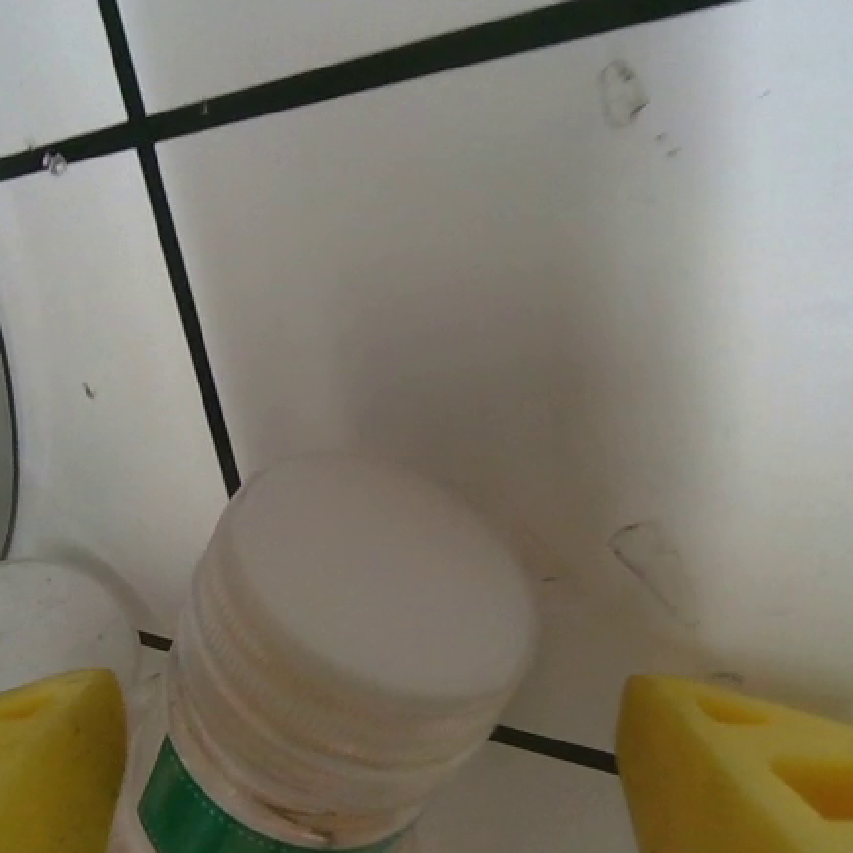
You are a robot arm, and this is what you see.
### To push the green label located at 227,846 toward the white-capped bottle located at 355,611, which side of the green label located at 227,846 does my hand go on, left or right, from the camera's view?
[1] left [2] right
1

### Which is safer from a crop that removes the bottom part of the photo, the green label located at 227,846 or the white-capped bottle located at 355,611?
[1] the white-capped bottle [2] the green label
1

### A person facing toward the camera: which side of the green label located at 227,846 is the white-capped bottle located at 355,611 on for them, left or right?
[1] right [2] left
2

